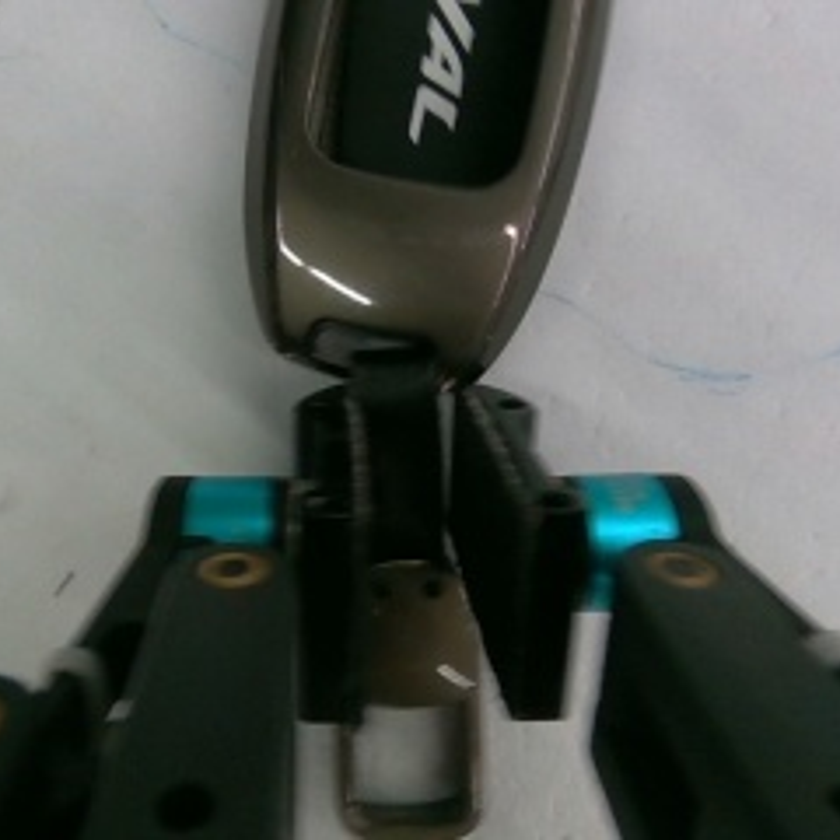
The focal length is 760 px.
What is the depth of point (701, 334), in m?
0.105
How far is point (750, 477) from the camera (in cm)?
10.6
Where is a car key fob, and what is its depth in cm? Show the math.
Pixel: (421, 159)
Opposite edges: (251, 173), (569, 193)
Span in the image = sqrt((569 - 251)^2 + (193 - 173)^2) = 319 px
Physical span: about 3.3 cm
Distance from the camera = focal length * physical span / span in the image = 760 * 3.3 / 319 = 7.9 cm
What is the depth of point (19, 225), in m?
0.109
